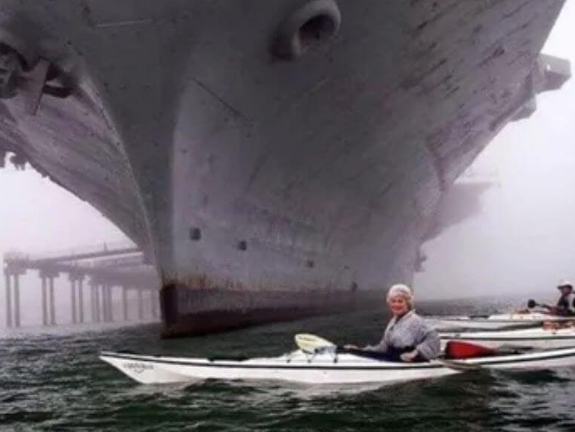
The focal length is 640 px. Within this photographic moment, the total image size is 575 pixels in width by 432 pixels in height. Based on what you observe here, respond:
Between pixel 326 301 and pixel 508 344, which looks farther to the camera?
pixel 326 301

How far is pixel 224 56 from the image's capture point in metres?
12.6

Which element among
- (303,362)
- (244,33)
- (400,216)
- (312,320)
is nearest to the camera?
(303,362)

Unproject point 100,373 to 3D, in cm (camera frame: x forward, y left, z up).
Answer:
(1117, 325, -275)

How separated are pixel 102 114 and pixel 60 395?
626 centimetres

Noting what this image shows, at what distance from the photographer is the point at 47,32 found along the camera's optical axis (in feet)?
38.8

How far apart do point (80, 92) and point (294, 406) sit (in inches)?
335

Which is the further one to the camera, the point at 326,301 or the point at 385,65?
the point at 326,301

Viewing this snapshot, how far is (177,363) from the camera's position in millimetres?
9661

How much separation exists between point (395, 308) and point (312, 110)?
7.24 m

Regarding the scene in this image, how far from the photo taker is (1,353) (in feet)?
58.7

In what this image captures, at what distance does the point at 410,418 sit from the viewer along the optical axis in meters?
7.17

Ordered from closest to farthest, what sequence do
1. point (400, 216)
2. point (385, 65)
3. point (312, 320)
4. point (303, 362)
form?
point (303, 362) → point (385, 65) → point (312, 320) → point (400, 216)

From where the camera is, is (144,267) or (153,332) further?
(144,267)

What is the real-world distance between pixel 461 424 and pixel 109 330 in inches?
1067

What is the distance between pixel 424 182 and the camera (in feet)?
81.2

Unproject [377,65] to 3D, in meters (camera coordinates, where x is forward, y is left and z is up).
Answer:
(14.98, -2.11, 3.51)

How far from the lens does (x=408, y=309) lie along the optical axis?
9.16 meters

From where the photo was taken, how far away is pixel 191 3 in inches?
456

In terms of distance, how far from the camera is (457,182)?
54625 mm

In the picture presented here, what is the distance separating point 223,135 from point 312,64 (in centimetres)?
245

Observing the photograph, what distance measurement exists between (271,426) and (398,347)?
9.77ft

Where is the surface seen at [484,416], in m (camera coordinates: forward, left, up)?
(7.20, -2.21, -2.24)
